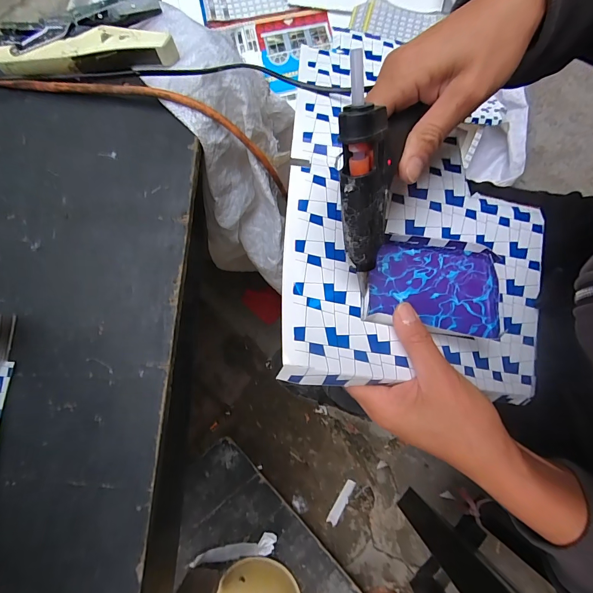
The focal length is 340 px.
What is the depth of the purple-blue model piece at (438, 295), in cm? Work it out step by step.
Edge pixels: (358, 278), (500, 293)
Physical size: about 11.7 cm
Apparent size = sqrt((500 - 358)^2 + (293 - 278)^2) = 143 px
Distance from the camera = focal length * physical size / apparent size = 340 * 11.7 / 143 = 27.8 cm
